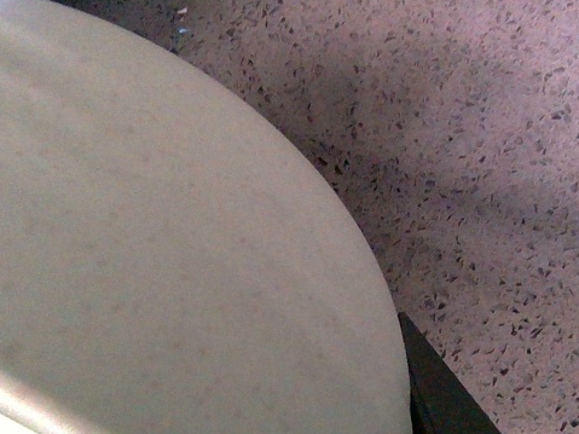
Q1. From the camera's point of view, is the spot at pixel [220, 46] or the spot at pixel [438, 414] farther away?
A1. spot at pixel [220, 46]

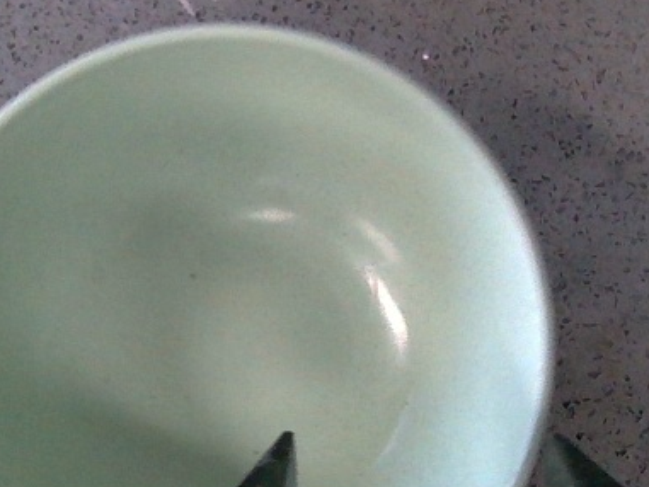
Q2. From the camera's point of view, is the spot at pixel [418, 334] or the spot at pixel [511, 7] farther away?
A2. spot at pixel [511, 7]

